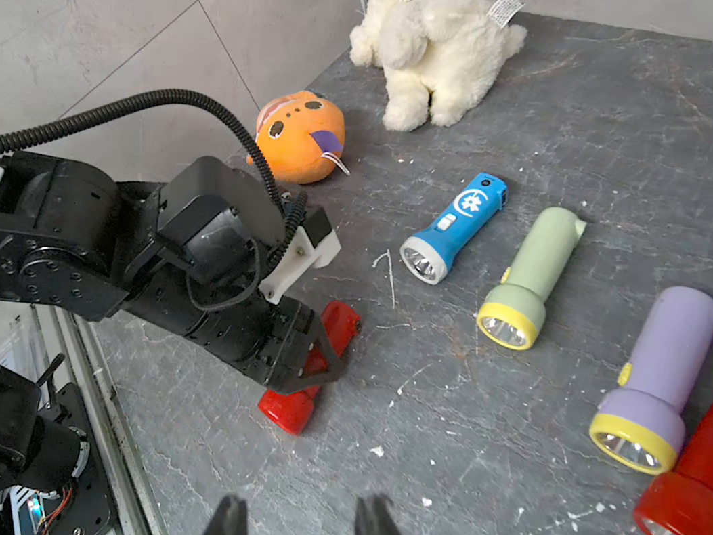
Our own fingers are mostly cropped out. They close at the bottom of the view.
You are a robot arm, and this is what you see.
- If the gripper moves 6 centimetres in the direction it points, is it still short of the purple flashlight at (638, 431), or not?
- Yes
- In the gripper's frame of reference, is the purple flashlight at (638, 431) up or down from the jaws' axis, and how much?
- 12.8 centimetres down
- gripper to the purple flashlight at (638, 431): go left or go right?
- Right
